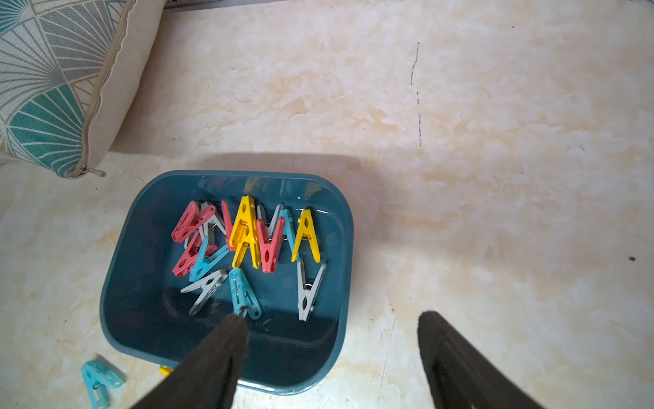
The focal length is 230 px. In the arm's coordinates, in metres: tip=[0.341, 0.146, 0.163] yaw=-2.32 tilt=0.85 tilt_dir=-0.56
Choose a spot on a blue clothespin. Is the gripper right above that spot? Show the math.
Blue clothespin: at (244, 300)
Going straight down, the gripper lands at: (358, 311)
Error right in the image ~ -0.116 m
Error up in the image ~ 0.008 m
Image right, in the arm's axes = (cos(yaw), sin(yaw)) = (cos(-2.32), sin(-2.32)) = (-0.681, -0.732)
Image up, in the arm's axes = (-sin(yaw), cos(yaw)) = (0.732, -0.681)
Move = error right * image right + error up * image up = -0.116 * (-0.681, -0.732) + 0.008 * (0.732, -0.681) = (0.085, 0.079) m
Goal = tip + move = (0.341, 0.146) + (0.085, 0.079) = (0.426, 0.225) m
Distance to move = sqrt(0.085**2 + 0.079**2) = 0.116 m
Lined up (within 0.02 m)? 0.116 >= 0.02, so no
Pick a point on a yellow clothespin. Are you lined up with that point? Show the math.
Yellow clothespin: at (244, 237)
Going straight down, the gripper lands at: (358, 311)
Error right in the image ~ -0.126 m
Error up in the image ~ 0.069 m
Image right, in the arm's axes = (cos(yaw), sin(yaw)) = (cos(-2.32), sin(-2.32)) = (-0.681, -0.732)
Image up, in the arm's axes = (-sin(yaw), cos(yaw)) = (0.732, -0.681)
Move = error right * image right + error up * image up = -0.126 * (-0.681, -0.732) + 0.069 * (0.732, -0.681) = (0.136, 0.045) m
Goal = tip + move = (0.341, 0.146) + (0.136, 0.045) = (0.477, 0.191) m
Distance to move = sqrt(0.136**2 + 0.045**2) = 0.143 m
Lined up (within 0.02 m)? 0.143 >= 0.02, so no
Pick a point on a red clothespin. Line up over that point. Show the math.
Red clothespin: at (271, 247)
Going straight down, the gripper lands at: (358, 311)
Error right in the image ~ -0.086 m
Error up in the image ~ 0.056 m
Image right, in the arm's axes = (cos(yaw), sin(yaw)) = (cos(-2.32), sin(-2.32)) = (-0.681, -0.732)
Image up, in the arm's axes = (-sin(yaw), cos(yaw)) = (0.732, -0.681)
Move = error right * image right + error up * image up = -0.086 * (-0.681, -0.732) + 0.056 * (0.732, -0.681) = (0.100, 0.025) m
Goal = tip + move = (0.341, 0.146) + (0.100, 0.025) = (0.441, 0.171) m
Distance to move = sqrt(0.100**2 + 0.025**2) = 0.103 m
Already lined up (within 0.02 m)? 0.103 >= 0.02, so no
